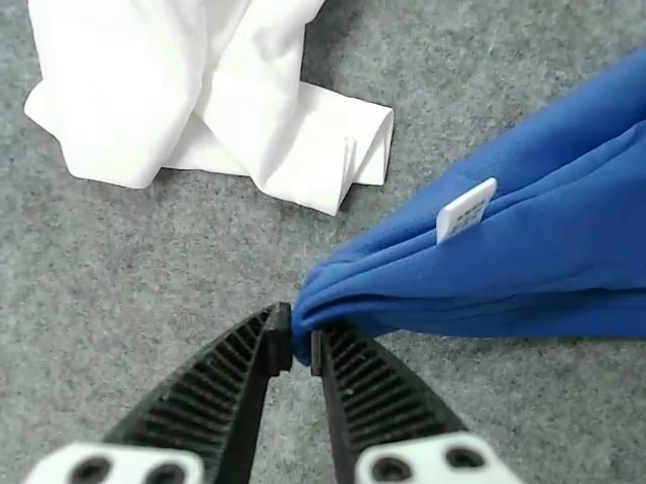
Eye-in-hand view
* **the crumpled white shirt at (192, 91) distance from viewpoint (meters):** 0.160
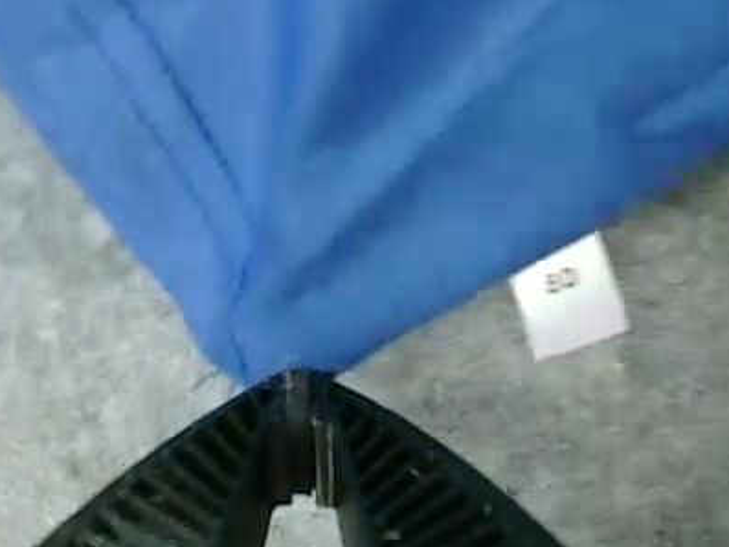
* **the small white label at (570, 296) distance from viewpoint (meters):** 0.146
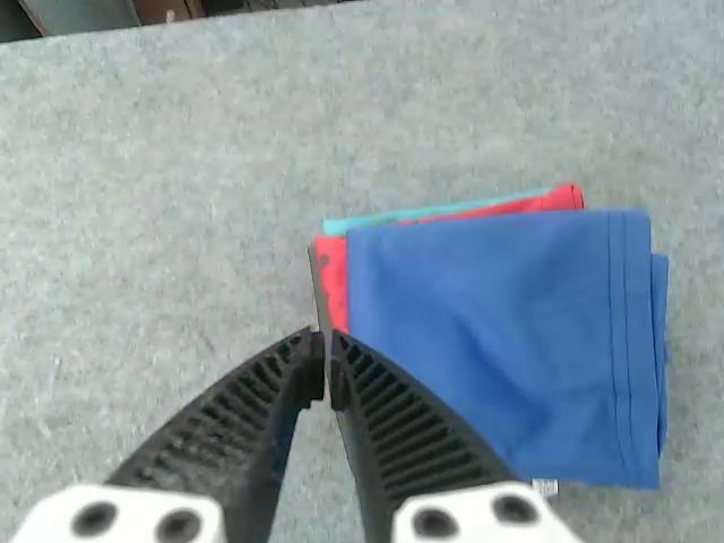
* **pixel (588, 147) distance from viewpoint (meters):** 0.379
